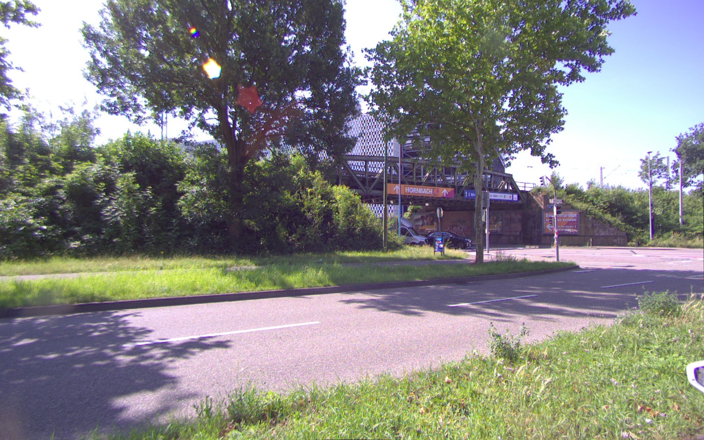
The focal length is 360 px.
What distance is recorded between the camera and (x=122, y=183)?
63.8ft

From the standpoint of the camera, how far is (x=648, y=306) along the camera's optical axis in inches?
217

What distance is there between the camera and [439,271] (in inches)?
481

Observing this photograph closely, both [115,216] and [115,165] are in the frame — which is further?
[115,165]

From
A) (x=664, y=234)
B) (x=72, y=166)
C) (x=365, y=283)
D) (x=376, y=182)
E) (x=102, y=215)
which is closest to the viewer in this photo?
(x=365, y=283)

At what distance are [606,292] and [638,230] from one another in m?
42.2

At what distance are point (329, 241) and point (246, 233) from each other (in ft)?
17.0

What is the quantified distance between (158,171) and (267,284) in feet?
56.1

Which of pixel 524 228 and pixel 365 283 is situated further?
pixel 524 228

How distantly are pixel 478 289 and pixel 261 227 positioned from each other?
1546 centimetres

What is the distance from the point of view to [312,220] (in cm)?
2339

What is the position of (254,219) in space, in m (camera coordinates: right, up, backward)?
(-5.91, 0.17, -21.30)

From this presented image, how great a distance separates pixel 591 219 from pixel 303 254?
38.4 meters

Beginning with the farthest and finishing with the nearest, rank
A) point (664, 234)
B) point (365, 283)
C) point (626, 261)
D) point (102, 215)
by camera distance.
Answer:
point (664, 234) > point (626, 261) > point (102, 215) > point (365, 283)

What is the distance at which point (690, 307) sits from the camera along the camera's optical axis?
5.24 meters

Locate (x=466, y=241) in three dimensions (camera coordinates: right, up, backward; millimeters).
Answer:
(10777, -1698, -34717)

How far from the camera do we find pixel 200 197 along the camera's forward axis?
18974mm

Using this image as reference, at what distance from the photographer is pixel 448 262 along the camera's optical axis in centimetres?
1593

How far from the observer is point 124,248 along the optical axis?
17810mm

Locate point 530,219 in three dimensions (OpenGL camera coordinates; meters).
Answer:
(22.02, 0.36, -45.20)

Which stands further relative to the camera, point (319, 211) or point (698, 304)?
point (319, 211)

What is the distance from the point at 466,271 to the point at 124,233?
53.8ft

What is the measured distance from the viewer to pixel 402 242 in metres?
27.2
